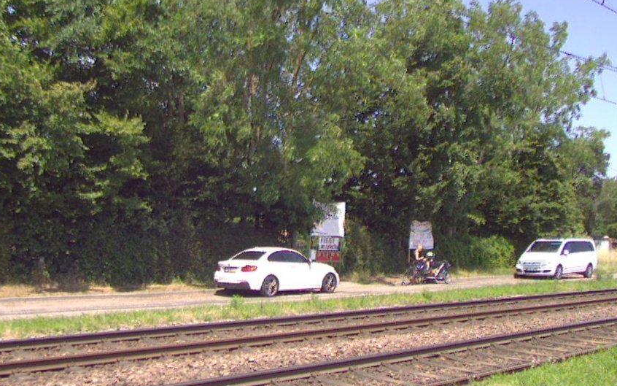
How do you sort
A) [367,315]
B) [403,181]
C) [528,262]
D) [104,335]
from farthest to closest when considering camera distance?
[528,262] → [403,181] → [367,315] → [104,335]

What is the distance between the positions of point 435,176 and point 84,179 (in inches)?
635

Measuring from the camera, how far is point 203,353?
9864 mm

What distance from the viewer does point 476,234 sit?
3713 cm

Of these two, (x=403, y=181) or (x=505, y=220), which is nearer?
(x=403, y=181)

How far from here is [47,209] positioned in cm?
2019

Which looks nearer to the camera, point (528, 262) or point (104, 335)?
point (104, 335)

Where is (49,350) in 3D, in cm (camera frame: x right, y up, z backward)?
(-358, -209, -952)

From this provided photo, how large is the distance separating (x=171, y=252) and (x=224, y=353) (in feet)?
44.6

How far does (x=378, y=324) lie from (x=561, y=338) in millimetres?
3062

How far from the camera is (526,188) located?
131 feet

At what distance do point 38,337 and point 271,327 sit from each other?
4.45 meters

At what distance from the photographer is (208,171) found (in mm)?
24986

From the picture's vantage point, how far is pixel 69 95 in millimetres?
17238

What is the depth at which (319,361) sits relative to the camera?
8822mm

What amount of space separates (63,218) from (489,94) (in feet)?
64.0

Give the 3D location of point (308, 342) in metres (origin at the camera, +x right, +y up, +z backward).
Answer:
(0.00, -2.19, -11.01)

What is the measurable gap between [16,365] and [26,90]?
11.7m

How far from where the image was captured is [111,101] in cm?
2036

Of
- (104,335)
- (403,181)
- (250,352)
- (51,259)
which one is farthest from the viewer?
(403,181)

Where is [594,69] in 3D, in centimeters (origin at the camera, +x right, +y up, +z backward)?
(1427, 591, -3987)

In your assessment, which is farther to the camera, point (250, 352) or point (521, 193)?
point (521, 193)

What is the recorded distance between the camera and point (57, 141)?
1804 centimetres
